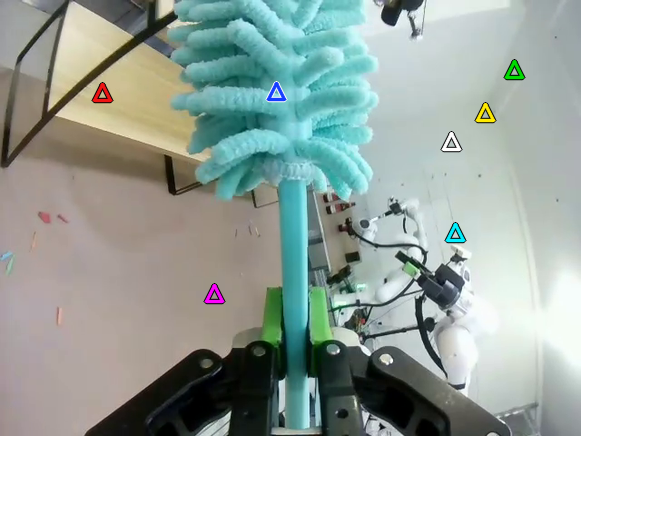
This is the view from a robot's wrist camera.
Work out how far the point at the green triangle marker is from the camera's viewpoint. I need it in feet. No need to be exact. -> Estimated at 7 feet.
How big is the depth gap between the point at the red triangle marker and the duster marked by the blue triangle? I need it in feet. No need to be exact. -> by 1 foot
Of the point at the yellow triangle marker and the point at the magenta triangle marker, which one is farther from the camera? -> That's the point at the yellow triangle marker.
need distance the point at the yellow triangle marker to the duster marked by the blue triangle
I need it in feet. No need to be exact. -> About 13 feet apart.
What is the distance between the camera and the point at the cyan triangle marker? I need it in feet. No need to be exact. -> Somewhere near 11 feet.
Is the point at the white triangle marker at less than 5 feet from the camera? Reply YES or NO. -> NO.
